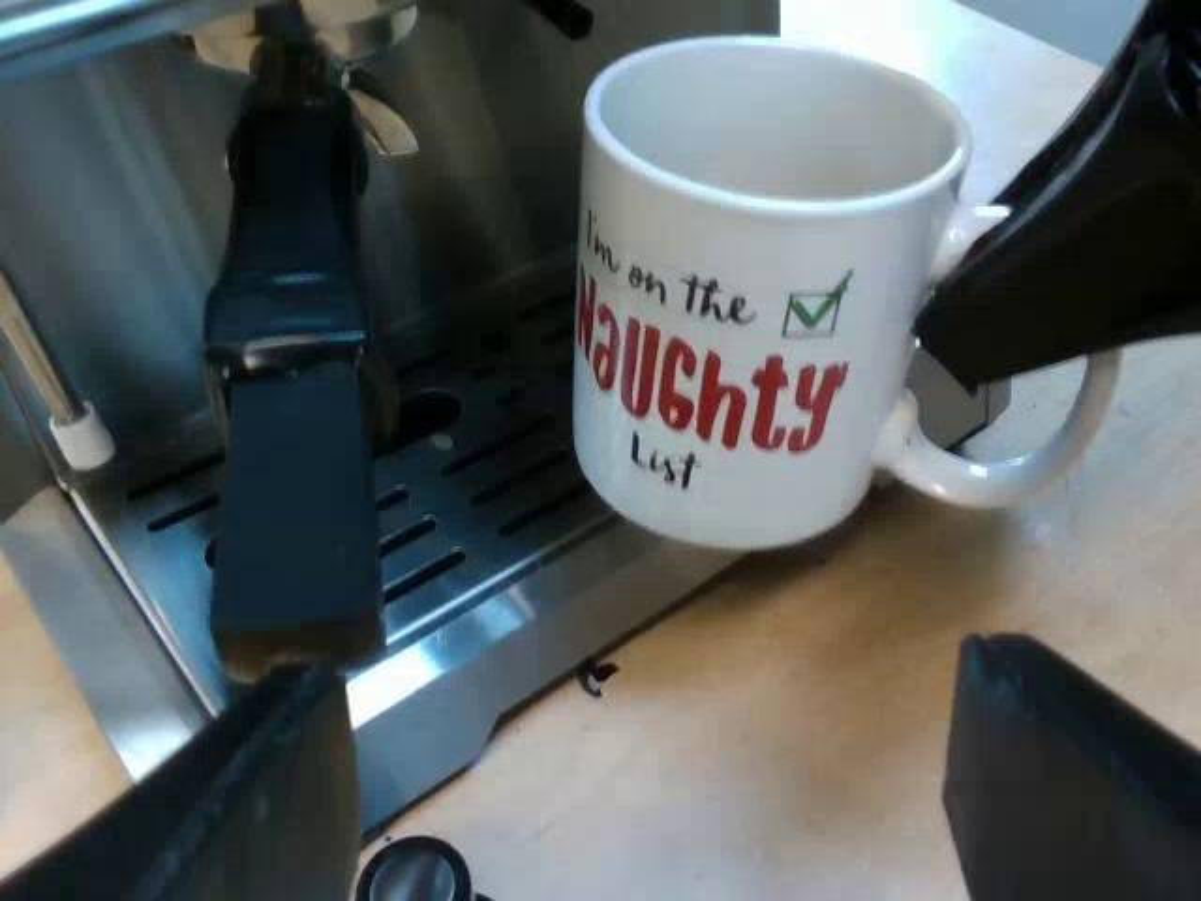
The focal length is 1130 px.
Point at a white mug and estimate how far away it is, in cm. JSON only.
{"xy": [751, 301], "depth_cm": 22.2}
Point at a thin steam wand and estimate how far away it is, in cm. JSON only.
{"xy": [47, 385], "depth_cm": 29.4}
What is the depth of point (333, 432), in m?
0.16
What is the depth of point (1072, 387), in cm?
46.1
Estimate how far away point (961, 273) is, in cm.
22.9
